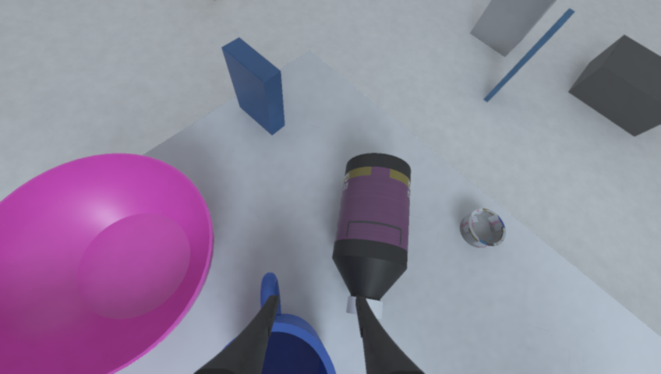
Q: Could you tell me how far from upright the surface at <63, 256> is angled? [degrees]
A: 45°.
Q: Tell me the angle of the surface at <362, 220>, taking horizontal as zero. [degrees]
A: 29°.
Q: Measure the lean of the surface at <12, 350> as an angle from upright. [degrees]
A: 24°.
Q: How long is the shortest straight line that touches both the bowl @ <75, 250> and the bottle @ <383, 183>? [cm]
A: 9.9 centimeters.
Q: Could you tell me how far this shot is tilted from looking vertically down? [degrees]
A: 24°.
